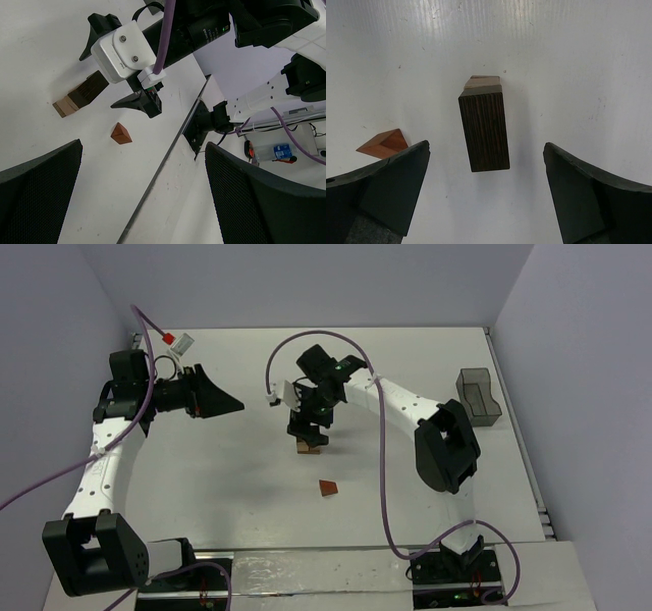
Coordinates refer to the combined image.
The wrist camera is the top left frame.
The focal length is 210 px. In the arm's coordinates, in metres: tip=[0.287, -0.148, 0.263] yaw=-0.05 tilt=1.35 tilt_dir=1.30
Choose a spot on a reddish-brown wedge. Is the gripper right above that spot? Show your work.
Reddish-brown wedge: at (121, 134)
Where the gripper would land: (24, 173)
Gap right in the image ≈ 0.153 m
Gap up in the image ≈ 0.092 m
Image right, in the arm's axes = (cos(yaw), sin(yaw)) = (cos(-0.05), sin(-0.05)) = (0.999, -0.050)
Image up, in the arm's axes = (-sin(yaw), cos(yaw)) = (0.050, 0.999)
Move = gap right × image right + gap up × image up = 0.153 × (0.999, -0.050) + 0.092 × (0.050, 0.999) = (0.157, 0.084) m
Goal = tip + move = (0.287, -0.148) + (0.157, 0.084) = (0.444, -0.064) m
Distance to move = √(0.157² + 0.084²) = 0.178 m
Lined up (within 0.02 m)? 0.178 ≥ 0.02, so no
